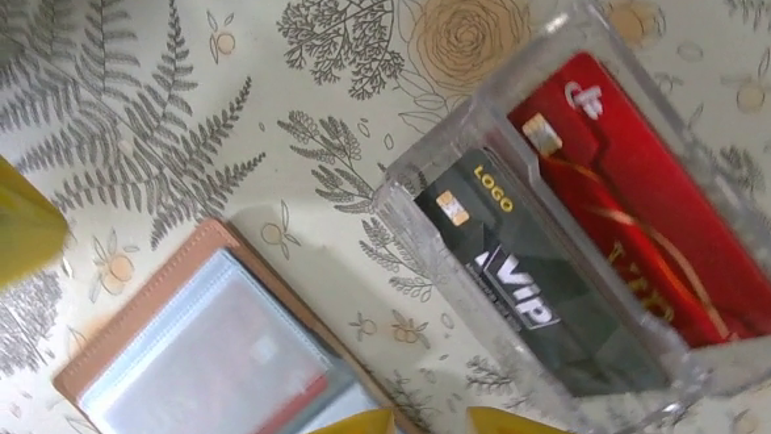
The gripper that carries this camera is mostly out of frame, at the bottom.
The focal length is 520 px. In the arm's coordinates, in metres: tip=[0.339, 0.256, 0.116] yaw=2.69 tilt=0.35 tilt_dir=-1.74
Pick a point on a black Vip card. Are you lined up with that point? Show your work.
Black Vip card: pixel (523, 271)
Spot straight below the gripper: (453, 304)
Offset right in the image ≈ 0.022 m
Offset up in the image ≈ 0.019 m
Image right, in the arm's axes = (cos(yaw), sin(yaw)) = (cos(2.69), sin(2.69)) = (-0.900, 0.436)
Image up, in the arm's axes = (-sin(yaw), cos(yaw)) = (-0.436, -0.900)
Move = offset right × image right + offset up × image up = 0.022 × (-0.900, 0.436) + 0.019 × (-0.436, -0.900) = (-0.028, -0.008) m
Target = tip + move = (0.339, 0.256) + (-0.028, -0.008) = (0.311, 0.248) m
Length of the move = √((-0.028)² + (-0.008)²) = 0.029 m
Lined up (within 0.02 m)? 0.029 ≥ 0.02, so no
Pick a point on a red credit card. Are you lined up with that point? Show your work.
Red credit card: pixel (608, 166)
Spot straight below the gripper: (453, 304)
Offset right in the image ≈ 0.043 m
Offset up in the image ≈ 0.050 m
Image right, in the arm's axes = (cos(yaw), sin(yaw)) = (cos(2.69), sin(2.69)) = (-0.900, 0.436)
Image up, in the arm's axes = (-sin(yaw), cos(yaw)) = (-0.436, -0.900)
Move = offset right × image right + offset up × image up = 0.043 × (-0.900, 0.436) + 0.050 × (-0.436, -0.900) = (-0.060, -0.026) m
Target = tip + move = (0.339, 0.256) + (-0.060, -0.026) = (0.279, 0.230) m
Length of the move = √((-0.060)² + (-0.026)²) = 0.065 m
Lined up (within 0.02 m)? 0.065 ≥ 0.02, so no
